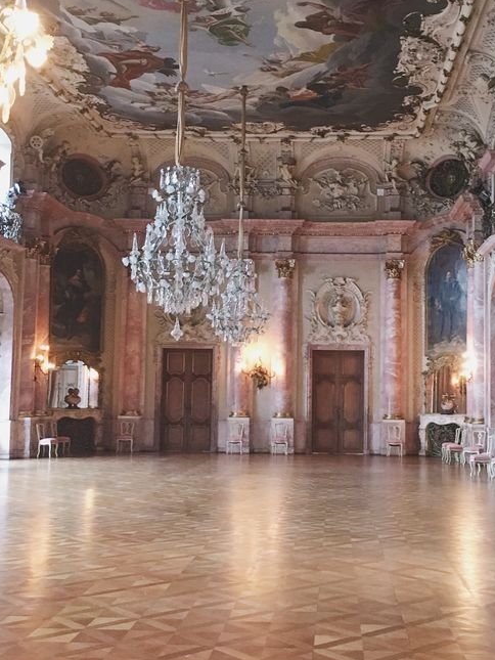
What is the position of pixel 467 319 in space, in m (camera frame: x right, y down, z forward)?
(5.50, -0.25, 19.92)

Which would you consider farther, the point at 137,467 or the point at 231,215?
the point at 231,215

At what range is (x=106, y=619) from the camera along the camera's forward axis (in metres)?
5.15

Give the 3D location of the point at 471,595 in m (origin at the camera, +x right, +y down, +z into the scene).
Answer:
(1.63, 1.92, 5.77)

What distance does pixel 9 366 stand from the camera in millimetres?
18429

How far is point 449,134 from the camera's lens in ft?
67.3

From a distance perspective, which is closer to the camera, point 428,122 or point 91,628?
point 91,628

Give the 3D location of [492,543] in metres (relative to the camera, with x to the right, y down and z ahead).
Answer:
(2.41, 2.10, 7.81)

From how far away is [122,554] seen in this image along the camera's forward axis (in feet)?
23.9

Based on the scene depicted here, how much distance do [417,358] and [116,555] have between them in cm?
1517

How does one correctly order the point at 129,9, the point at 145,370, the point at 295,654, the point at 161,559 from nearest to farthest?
the point at 295,654 < the point at 161,559 < the point at 129,9 < the point at 145,370

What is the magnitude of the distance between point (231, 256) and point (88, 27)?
7.98m

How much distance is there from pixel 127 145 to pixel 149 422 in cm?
748

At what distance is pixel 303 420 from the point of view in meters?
21.4

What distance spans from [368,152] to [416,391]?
6.56 meters

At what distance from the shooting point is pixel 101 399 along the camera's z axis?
21606 millimetres

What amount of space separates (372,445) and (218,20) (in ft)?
37.2

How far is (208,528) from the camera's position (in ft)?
28.4

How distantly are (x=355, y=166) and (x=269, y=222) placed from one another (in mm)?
3014

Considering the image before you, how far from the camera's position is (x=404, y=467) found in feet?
56.1

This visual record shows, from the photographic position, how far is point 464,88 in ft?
57.3

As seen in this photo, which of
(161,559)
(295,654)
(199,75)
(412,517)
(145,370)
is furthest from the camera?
(145,370)

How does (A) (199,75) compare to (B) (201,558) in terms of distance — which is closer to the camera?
(B) (201,558)
